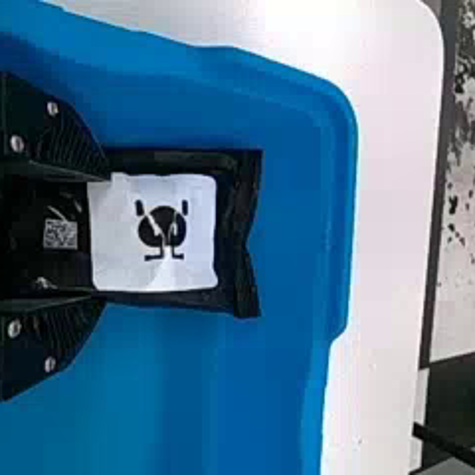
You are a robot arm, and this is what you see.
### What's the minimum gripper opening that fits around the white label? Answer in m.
Around 0.060 meters, I'd say.

